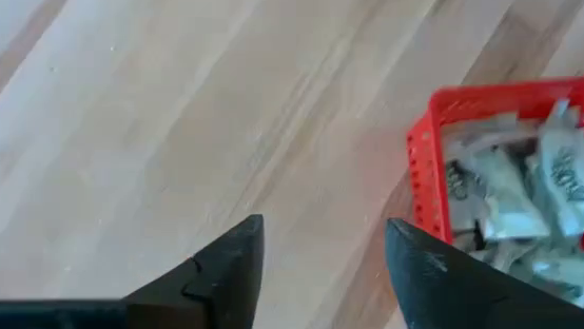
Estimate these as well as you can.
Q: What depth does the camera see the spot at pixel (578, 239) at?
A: around 18.5 centimetres
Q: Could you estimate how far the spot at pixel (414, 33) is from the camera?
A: around 22.0 centimetres
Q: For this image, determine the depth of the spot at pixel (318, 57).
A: around 21.4 centimetres
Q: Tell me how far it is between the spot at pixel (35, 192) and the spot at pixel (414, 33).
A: around 24.9 centimetres
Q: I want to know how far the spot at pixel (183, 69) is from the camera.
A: around 20.6 centimetres
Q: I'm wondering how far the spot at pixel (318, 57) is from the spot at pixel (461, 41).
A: around 9.6 centimetres
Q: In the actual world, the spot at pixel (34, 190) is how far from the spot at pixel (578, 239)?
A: around 31.0 centimetres
